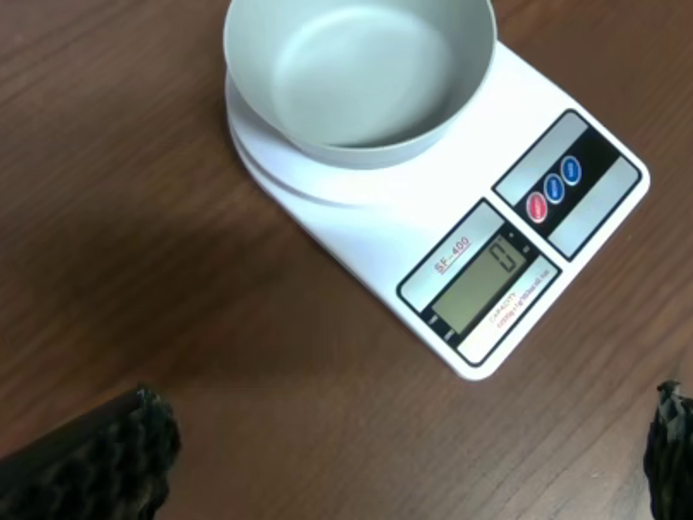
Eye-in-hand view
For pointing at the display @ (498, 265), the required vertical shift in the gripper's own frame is down.
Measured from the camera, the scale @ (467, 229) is 11 inches away.
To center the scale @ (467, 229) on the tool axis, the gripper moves 1 inch right and 2 inches down.
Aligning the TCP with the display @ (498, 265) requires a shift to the right.
